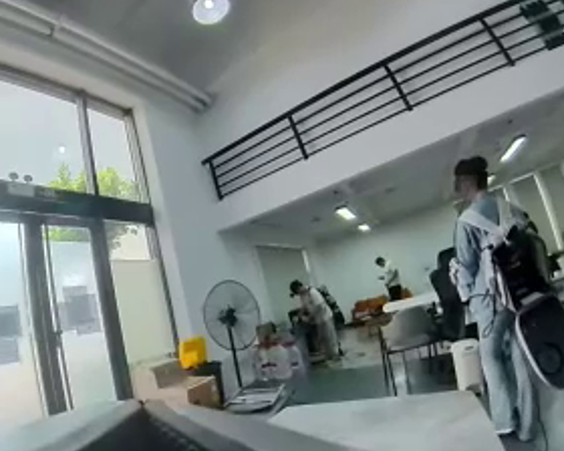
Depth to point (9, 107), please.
It's 231.7 centimetres away.
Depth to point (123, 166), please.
It's 379.1 centimetres away.
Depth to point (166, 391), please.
It's 239.3 centimetres away.
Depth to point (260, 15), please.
It's 454.5 centimetres away.
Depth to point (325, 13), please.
It's 423.9 centimetres away.
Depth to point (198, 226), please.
It's 420.8 centimetres away.
